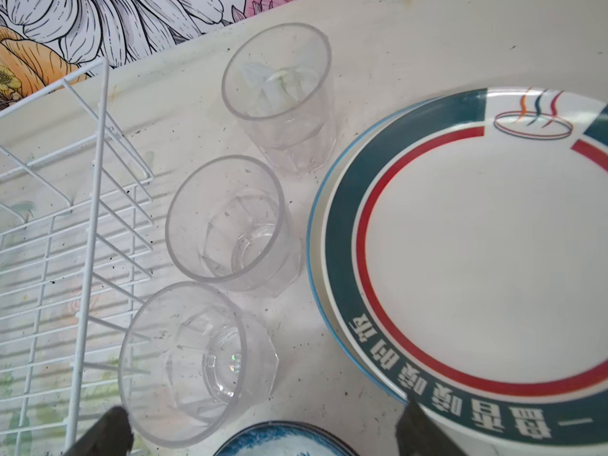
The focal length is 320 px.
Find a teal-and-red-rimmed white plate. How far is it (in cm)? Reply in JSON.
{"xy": [521, 236], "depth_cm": 20.1}
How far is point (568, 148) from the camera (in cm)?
20.0
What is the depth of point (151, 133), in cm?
39.6
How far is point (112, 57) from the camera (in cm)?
48.1
